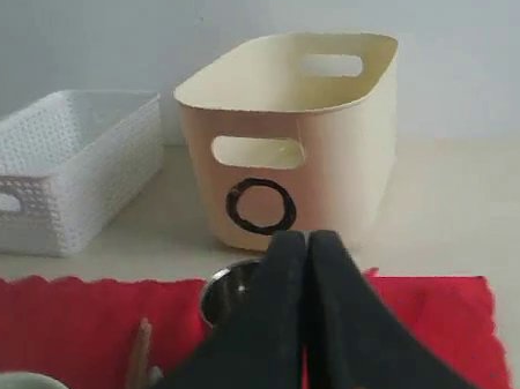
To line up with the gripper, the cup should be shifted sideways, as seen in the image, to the right.
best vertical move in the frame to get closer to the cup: down
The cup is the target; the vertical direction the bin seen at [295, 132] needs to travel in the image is down.
